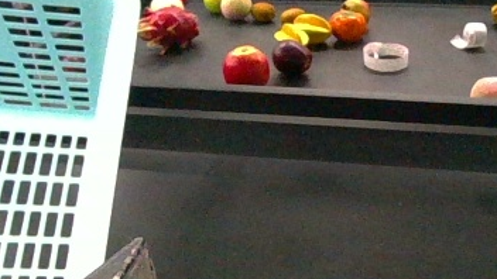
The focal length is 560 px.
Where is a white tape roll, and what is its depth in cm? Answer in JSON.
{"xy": [386, 57], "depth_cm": 120.9}
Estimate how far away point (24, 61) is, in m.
0.42
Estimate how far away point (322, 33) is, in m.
1.28
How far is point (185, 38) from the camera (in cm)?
127.3
